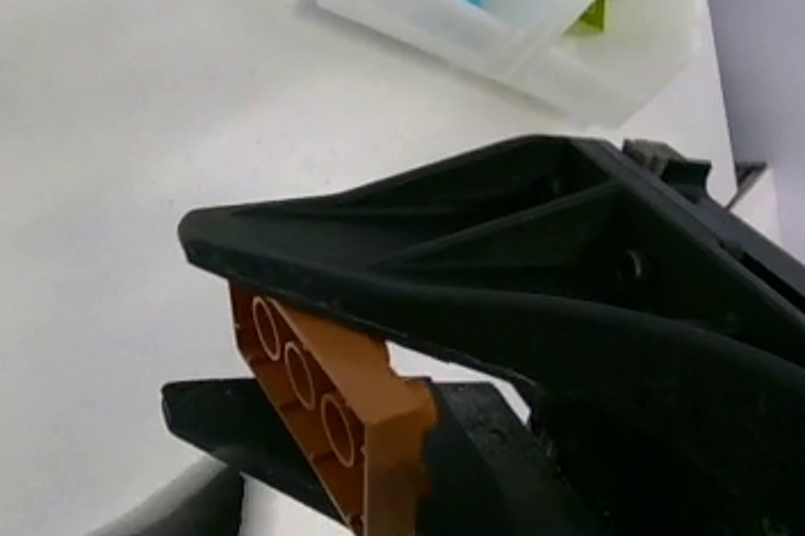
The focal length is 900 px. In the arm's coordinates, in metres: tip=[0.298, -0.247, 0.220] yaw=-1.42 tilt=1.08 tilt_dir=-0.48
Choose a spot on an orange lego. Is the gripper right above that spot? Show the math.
Orange lego: pixel (359, 420)
Where the gripper would land: (374, 463)
Error right in the picture ≈ -0.003 m
Error up in the picture ≈ 0.008 m
Picture right, in the arm's axes = (cos(yaw), sin(yaw)) = (cos(-1.42), sin(-1.42)) = (0.150, -0.989)
Picture up, in the arm's axes = (-sin(yaw), cos(yaw)) = (0.989, 0.150)
Move = error right × picture right + error up × picture up = -0.003 × (0.150, -0.989) + 0.008 × (0.989, 0.150) = (0.007, 0.004) m
Target = tip + move = (0.298, -0.247) + (0.007, 0.004) = (0.305, -0.243) m
Length of the move = √(0.007² + 0.004²) = 0.008 m
Lined up (within 0.02 m)? 0.008 < 0.02, so yes
